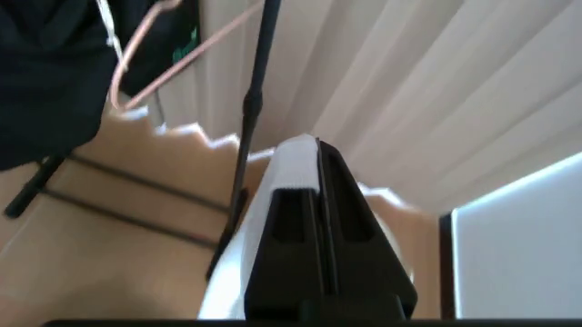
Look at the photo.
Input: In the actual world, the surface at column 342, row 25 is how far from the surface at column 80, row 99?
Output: 64.8 cm
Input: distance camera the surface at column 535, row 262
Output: 97.7 cm
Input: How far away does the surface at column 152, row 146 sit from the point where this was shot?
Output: 134.8 cm
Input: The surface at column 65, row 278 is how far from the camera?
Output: 102.6 cm
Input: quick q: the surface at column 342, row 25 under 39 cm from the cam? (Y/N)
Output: N
